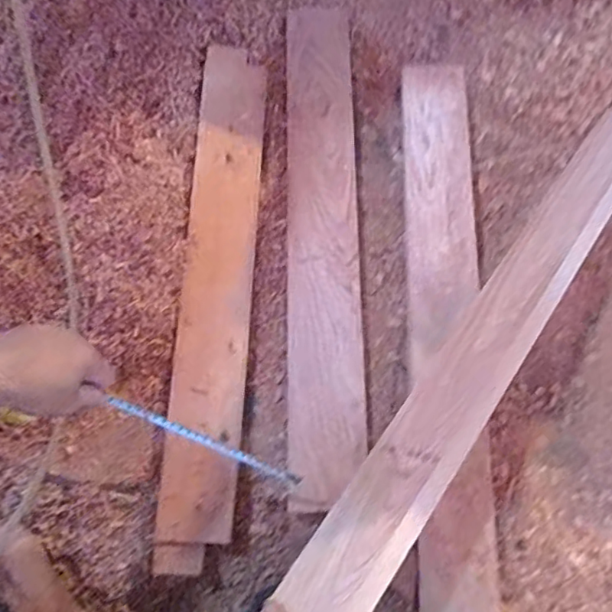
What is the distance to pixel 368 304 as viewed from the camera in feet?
2.772

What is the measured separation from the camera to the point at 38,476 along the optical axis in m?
0.772

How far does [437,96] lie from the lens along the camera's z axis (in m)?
0.886

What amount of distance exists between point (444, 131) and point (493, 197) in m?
0.129

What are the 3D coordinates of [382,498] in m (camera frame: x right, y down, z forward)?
(0.079, 0.199, 0.588)

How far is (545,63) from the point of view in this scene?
94.2 cm

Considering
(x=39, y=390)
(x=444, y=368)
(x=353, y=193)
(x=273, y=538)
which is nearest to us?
(x=39, y=390)

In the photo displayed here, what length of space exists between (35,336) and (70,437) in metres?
0.331

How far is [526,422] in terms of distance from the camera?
31.18 inches

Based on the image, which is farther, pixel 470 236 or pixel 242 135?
pixel 242 135

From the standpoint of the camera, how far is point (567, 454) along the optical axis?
77.9 centimetres

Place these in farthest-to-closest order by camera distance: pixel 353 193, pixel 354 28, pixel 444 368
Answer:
pixel 354 28 > pixel 353 193 > pixel 444 368

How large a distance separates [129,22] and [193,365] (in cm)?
55.7

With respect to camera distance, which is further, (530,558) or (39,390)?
(530,558)

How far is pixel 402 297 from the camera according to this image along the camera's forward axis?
0.838 meters

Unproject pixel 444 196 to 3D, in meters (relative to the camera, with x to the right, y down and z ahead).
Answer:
(0.201, -0.159, 0.823)

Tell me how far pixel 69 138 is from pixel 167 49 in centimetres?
21.7

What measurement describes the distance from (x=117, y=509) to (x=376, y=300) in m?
0.467

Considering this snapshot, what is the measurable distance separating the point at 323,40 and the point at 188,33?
0.730 feet

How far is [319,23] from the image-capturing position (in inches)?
36.35

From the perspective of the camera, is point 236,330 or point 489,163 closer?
point 236,330

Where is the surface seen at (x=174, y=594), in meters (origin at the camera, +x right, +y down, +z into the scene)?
(-0.178, 0.389, 0.767)

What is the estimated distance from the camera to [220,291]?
81.3 centimetres
